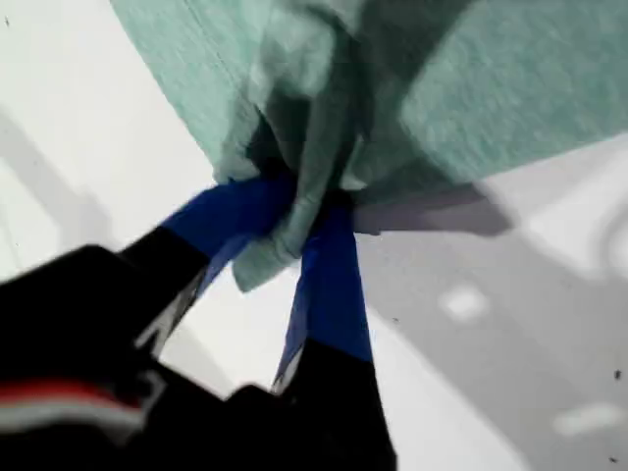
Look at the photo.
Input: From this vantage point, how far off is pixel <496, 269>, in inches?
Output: Approximately 4.9 inches
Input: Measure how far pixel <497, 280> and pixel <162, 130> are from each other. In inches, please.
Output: Approximately 4.6 inches
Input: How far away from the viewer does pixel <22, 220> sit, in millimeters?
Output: Approximately 239 millimeters
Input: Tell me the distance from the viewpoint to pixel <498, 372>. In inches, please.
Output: Approximately 5.5 inches
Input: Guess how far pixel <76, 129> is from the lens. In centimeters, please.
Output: Approximately 18.7 centimeters
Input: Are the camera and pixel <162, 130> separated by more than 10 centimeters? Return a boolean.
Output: True
